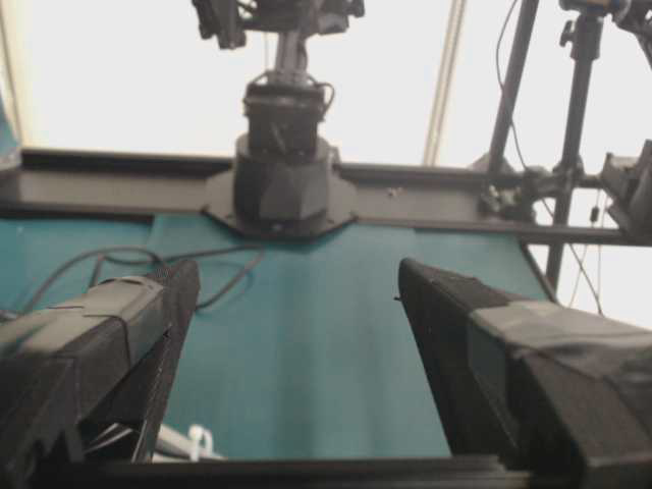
So which is further, the point at column 225, row 224 or the point at column 467, row 83? Reply in plain English.
Looks like the point at column 467, row 83.

how far away is the point at column 355, row 115 from the camera in this shot
Answer in centimetres. Roughly is fine. Reply in plain English.
Around 138cm.

Quick one: depth of the point at column 455, row 41 (centimetres)? Roughly is fine. Reply in plain English.
Roughly 130cm.

What's the distance from my viewpoint to the point at column 619, row 400 (centimetres)? Roughly is fine. Reply in plain English.
Looks like 8cm.

Tell me how far into the scene the point at column 589, row 78 sits, measured from the camera. Answer in centimetres. Roughly is fine. Reply in plain English.
The point at column 589, row 78 sits about 83cm away.

distance from camera to the point at column 388, row 427 (centimetres)? Roughly is fine. Reply in plain English.
About 53cm from the camera.

